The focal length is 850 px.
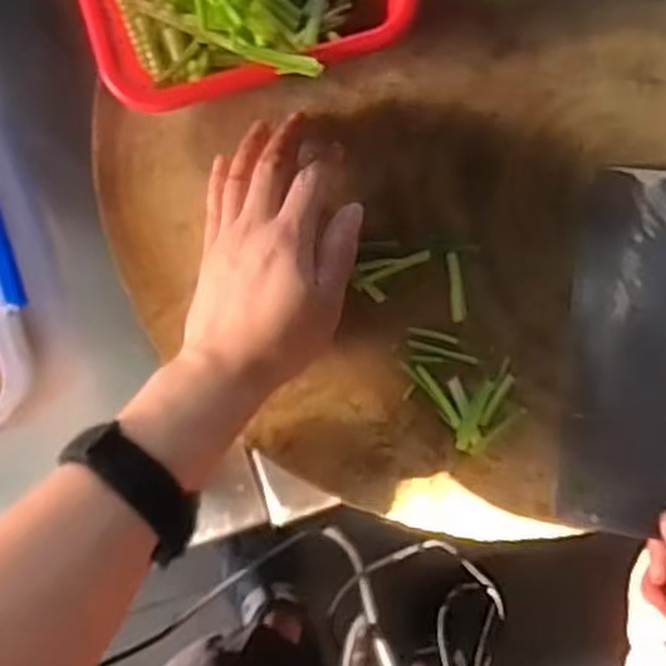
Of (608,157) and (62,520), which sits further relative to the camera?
(608,157)

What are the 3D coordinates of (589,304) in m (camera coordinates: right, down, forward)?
(0.149, -0.017, 0.510)

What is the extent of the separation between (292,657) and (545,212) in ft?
1.636

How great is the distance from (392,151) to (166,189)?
0.140 meters

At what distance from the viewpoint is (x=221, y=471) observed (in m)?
0.580

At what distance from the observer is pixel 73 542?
355 millimetres

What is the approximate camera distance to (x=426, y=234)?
1.683ft

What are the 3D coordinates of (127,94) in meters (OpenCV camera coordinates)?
(-0.110, -0.128, 0.444)

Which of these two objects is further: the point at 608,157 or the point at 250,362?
the point at 608,157

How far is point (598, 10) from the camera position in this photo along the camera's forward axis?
0.524 metres

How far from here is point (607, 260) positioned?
511 millimetres

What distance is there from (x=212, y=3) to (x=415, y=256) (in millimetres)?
186

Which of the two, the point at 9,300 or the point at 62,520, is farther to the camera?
the point at 9,300

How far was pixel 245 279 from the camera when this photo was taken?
16.99 inches

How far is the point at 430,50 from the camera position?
0.524 m

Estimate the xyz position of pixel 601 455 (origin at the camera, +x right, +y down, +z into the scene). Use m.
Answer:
(0.151, 0.068, 0.502)

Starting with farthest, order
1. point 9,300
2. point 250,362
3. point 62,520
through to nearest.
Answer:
point 9,300, point 250,362, point 62,520

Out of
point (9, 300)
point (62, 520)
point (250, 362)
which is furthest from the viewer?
point (9, 300)

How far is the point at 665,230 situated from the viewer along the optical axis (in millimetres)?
508

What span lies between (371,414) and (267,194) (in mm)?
140

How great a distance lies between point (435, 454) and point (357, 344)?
0.247ft

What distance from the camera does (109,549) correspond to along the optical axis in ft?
1.200

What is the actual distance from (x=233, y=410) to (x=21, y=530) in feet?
0.364
